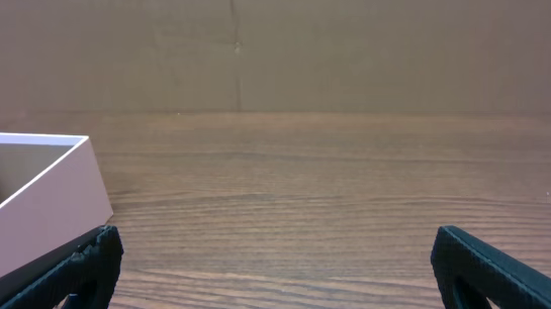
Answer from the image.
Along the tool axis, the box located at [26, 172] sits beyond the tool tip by 24.3 cm.
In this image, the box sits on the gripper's left.
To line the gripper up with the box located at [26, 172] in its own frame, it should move 28.3 cm to the left and 13.2 cm down.
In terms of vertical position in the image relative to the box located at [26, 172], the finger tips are further down.
